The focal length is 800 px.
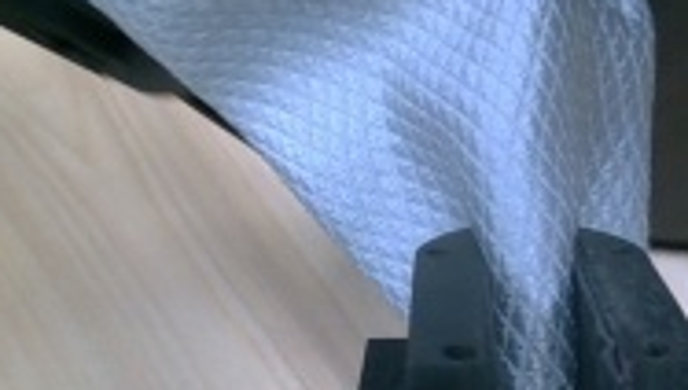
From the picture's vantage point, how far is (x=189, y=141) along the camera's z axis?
0.259 m

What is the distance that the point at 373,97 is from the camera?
0.111 meters

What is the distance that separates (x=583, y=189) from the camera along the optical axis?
0.099 m

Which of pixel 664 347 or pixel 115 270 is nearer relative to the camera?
pixel 664 347

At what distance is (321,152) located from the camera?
11.5 cm

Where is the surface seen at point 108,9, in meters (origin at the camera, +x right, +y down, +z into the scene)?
(-0.031, -0.025, 0.115)

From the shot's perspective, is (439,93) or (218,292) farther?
(218,292)

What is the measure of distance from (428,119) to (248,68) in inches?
1.16

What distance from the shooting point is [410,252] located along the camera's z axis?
0.108 metres

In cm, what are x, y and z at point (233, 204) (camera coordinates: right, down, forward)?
(-3.2, 0.3, 24.8)

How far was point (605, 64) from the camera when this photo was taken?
10.2cm

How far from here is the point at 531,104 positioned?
0.307 feet

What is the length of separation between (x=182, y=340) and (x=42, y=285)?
0.168 feet

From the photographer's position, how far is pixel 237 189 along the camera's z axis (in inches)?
9.81

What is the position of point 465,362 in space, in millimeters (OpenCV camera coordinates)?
(12, 16, 74)

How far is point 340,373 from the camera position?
224mm

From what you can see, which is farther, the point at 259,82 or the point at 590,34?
the point at 259,82

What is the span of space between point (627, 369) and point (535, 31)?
0.141 feet

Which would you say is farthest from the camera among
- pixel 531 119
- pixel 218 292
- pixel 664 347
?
pixel 218 292

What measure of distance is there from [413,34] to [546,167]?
0.026m

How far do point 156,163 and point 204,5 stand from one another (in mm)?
155

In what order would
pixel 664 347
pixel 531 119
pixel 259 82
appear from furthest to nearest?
pixel 259 82
pixel 531 119
pixel 664 347

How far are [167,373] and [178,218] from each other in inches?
1.83
